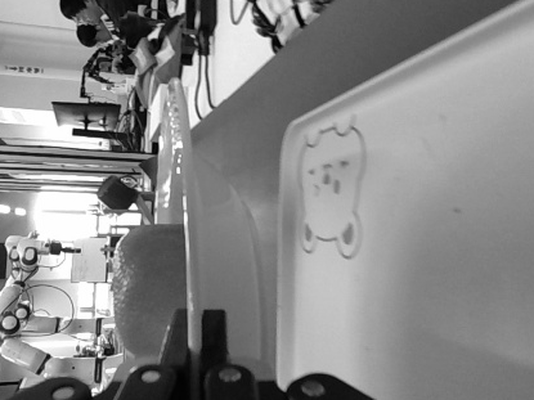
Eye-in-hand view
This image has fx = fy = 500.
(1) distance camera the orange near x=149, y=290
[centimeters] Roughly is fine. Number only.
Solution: 21
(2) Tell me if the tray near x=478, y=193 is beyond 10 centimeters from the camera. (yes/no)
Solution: yes
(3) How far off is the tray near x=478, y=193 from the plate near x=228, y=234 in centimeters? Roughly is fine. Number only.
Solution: 13
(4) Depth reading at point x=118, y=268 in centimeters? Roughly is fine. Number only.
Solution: 22
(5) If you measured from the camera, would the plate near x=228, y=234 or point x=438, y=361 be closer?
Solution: plate near x=228, y=234
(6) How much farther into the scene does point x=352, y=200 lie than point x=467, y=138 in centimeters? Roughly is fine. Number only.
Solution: 11
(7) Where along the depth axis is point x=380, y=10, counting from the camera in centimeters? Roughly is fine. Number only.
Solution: 34
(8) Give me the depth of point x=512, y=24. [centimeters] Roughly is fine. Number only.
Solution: 22
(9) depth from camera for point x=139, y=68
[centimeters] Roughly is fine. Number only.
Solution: 121
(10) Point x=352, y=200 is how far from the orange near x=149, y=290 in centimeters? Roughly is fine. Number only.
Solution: 18
